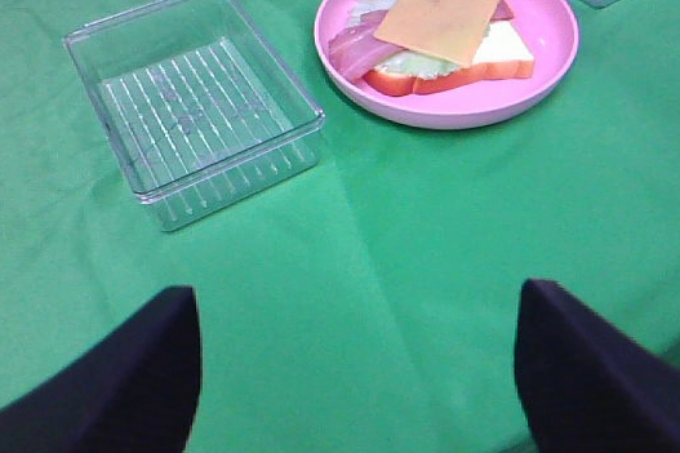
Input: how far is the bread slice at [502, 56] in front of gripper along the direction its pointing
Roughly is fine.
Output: about 0.39 m
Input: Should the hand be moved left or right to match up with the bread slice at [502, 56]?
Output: right
